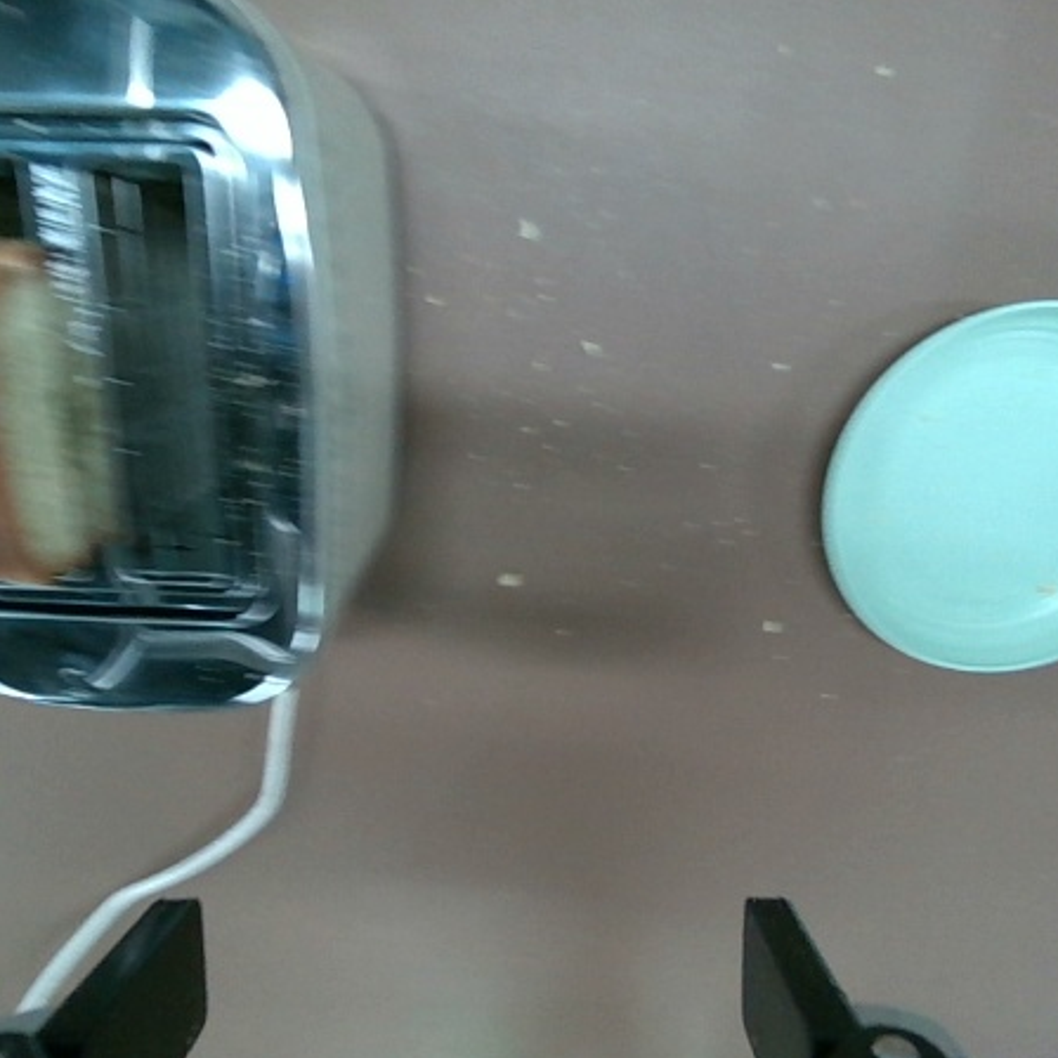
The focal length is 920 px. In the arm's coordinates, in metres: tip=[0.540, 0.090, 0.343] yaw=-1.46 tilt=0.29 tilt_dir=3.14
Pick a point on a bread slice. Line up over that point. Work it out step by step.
Bread slice: pixel (15, 409)
Spot straight below the gripper: (535, 449)
Offset right in the image ≈ -0.148 m
Offset up in the image ≈ 0.067 m
Image right, in the arm's axes = (cos(yaw), sin(yaw)) = (cos(-1.46), sin(-1.46)) = (0.111, -0.994)
Image up, in the arm's axes = (-sin(yaw), cos(yaw)) = (0.994, 0.111)
Move = offset right · image right + offset up · image up = -0.148 · (0.111, -0.994) + 0.067 · (0.994, 0.111) = (0.050, 0.155) m
New position = tip + move = (0.540, 0.090) + (0.050, 0.155) = (0.590, 0.245) m
Length of the move = √(0.050² + 0.155²) = 0.163 m
Lined up before moving (within 0.02 m)? 0.163 ≥ 0.02, so no
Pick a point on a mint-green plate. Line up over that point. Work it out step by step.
Mint-green plate: pixel (1023, 480)
Spot straight below the gripper: (535, 449)
Offset right in the image ≈ 0.261 m
Offset up in the image ≈ -0.019 m
Image right, in the arm's axes = (cos(yaw), sin(yaw)) = (cos(-1.46), sin(-1.46)) = (0.111, -0.994)
Image up, in the arm's axes = (-sin(yaw), cos(yaw)) = (0.994, 0.111)
Move = offset right · image right + offset up · image up = 0.261 · (0.111, -0.994) + (-0.019) · (0.994, 0.111) = (0.010, -0.262) m
New position = tip + move = (0.540, 0.090) + (0.010, -0.262) = (0.550, -0.172) m
Length of the move = √(0.010² + (-0.262)²) = 0.262 m
Lined up before moving (within 0.02 m)? 0.262 ≥ 0.02, so no
